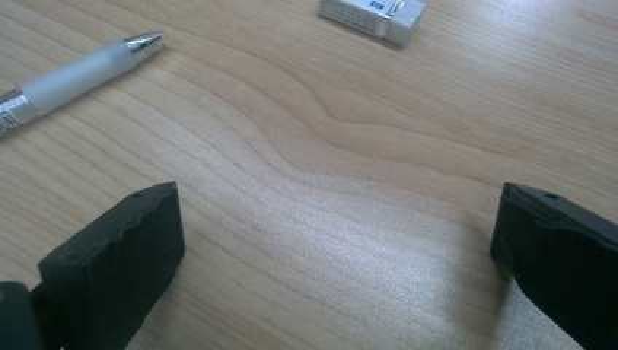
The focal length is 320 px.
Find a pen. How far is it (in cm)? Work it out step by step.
Position in the image: (54, 88)
Opposite edges: (71, 63), (85, 90)
Size in the image = sqrt((85 - 71)^2 + (90 - 63)^2) = 30 px
Actual size ≈ 1.1 cm
Distance = focal length * actual size / size in the image = 320 * 1.1 / 30 = 11.7 cm
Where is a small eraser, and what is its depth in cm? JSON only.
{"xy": [386, 18], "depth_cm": 12.8}
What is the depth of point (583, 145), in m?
0.11
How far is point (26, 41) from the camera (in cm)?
13.8
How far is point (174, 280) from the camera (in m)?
0.09
